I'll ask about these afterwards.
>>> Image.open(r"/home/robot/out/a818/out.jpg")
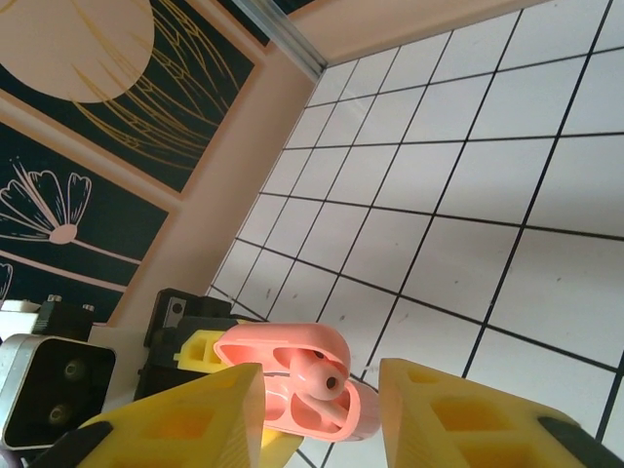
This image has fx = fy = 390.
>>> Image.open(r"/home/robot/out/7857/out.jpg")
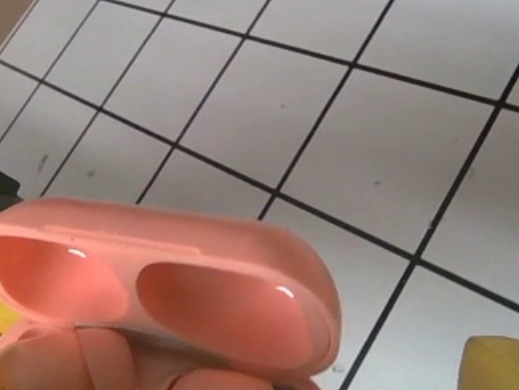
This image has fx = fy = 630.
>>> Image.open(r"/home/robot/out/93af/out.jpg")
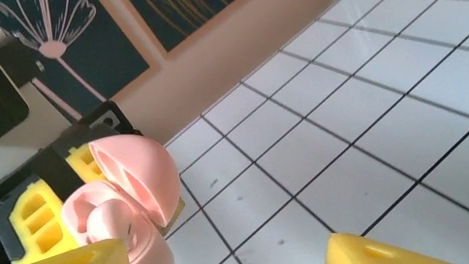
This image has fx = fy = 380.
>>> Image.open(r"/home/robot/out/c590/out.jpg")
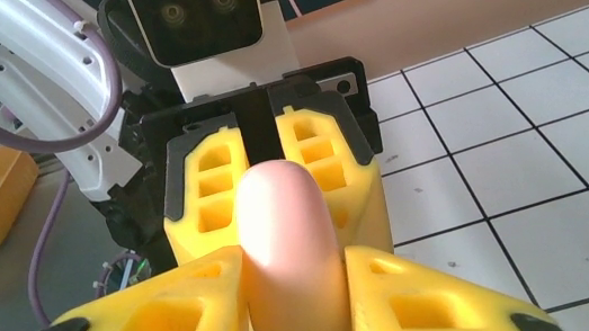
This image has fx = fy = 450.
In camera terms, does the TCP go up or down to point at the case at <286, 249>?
up
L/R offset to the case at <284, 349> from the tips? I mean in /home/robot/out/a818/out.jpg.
left 0.01 meters
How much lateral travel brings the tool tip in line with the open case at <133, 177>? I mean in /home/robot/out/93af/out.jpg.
left 0.03 meters
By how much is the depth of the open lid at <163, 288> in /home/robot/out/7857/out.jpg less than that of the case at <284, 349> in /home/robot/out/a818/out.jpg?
0.03 meters
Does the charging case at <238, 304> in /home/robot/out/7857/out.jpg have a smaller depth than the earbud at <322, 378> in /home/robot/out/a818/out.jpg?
yes
